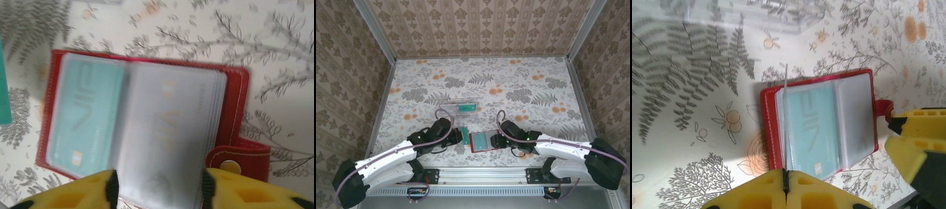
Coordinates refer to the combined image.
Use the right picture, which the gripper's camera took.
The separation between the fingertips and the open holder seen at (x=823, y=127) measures 11.6 centimetres.
